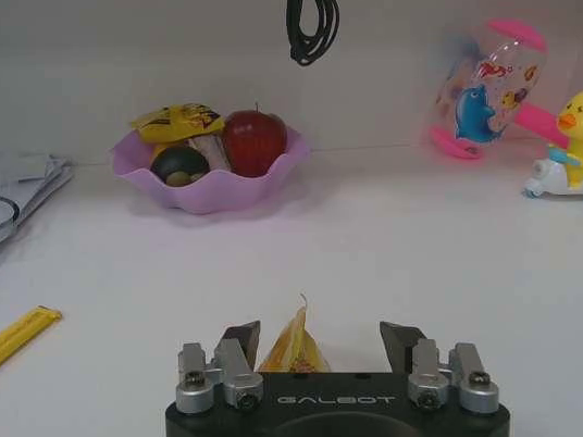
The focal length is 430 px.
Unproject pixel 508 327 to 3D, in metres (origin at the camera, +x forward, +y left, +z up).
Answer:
(0.297, -0.155, -0.078)

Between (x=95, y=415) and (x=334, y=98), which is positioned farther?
(x=334, y=98)

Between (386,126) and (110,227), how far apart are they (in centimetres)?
40.1

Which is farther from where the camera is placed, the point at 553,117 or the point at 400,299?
the point at 553,117

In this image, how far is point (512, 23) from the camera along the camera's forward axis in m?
0.526

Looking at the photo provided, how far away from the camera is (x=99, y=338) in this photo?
29.3cm

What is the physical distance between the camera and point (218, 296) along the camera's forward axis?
333mm

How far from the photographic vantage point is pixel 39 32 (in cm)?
50.5

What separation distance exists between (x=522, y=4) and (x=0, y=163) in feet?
2.300

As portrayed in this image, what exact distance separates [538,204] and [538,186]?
0.067 ft

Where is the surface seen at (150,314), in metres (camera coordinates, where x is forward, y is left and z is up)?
(0.315, 0.105, -0.072)

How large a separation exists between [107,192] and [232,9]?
0.871ft

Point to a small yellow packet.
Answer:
[294, 348]

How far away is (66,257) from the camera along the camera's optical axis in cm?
38.3

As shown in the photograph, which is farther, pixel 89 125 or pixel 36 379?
pixel 89 125

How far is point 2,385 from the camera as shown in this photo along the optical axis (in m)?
0.258

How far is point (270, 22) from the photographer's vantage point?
0.536 m

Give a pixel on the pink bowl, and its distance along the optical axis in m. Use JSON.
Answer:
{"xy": [208, 180], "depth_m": 0.401}

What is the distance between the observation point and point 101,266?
36.9 cm
